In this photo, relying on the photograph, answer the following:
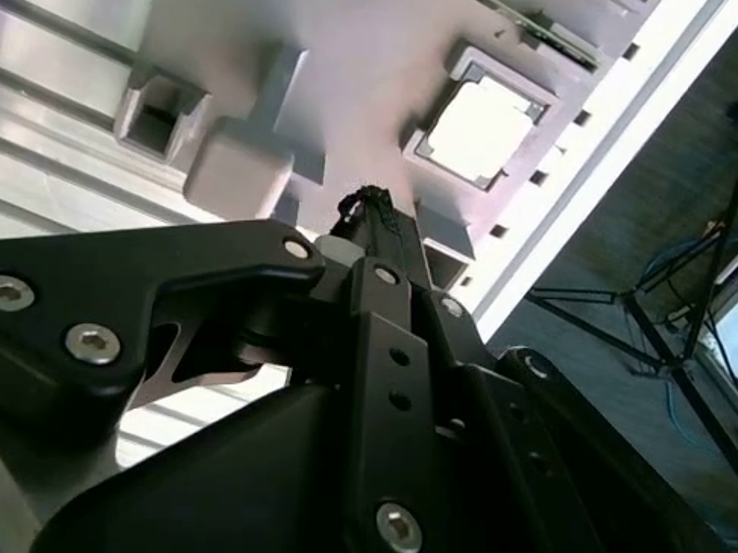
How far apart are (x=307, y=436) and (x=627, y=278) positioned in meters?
1.465

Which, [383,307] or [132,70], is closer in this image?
[383,307]

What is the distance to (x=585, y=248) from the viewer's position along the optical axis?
136.6 cm

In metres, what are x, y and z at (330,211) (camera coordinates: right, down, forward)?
(-0.023, -0.038, 0.354)

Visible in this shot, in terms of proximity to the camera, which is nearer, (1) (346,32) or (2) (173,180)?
(1) (346,32)

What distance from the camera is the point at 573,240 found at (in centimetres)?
135.5

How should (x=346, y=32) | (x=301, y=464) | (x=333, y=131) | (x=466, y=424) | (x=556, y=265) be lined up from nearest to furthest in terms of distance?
(x=301, y=464) → (x=466, y=424) → (x=346, y=32) → (x=333, y=131) → (x=556, y=265)

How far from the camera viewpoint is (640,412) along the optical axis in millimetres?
1643

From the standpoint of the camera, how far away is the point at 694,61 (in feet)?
1.047

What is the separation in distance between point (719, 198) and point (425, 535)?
1.455 meters

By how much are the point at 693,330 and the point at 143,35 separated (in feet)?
3.554

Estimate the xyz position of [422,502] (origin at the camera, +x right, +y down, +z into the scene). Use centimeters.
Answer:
(0.6, 2.6, 7.1)

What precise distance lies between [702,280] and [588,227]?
266mm

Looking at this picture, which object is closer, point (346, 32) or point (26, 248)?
point (26, 248)

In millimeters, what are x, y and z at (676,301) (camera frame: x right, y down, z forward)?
(684, 55, 1369)

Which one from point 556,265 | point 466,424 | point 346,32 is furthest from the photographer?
point 556,265

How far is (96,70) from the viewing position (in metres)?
0.310

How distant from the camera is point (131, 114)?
0.279 m

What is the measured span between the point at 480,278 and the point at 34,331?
1.113 ft

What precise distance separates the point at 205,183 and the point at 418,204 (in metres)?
0.180

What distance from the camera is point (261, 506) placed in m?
0.067

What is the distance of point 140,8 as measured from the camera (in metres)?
0.294

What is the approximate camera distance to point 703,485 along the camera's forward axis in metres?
1.821
